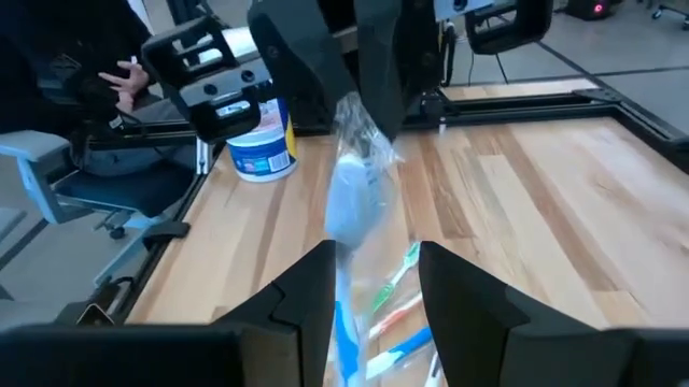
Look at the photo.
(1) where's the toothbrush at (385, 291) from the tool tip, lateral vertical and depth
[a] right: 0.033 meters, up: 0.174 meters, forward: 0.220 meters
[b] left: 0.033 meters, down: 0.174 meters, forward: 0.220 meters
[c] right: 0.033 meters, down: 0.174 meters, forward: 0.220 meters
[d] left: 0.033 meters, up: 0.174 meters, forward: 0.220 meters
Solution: [c]
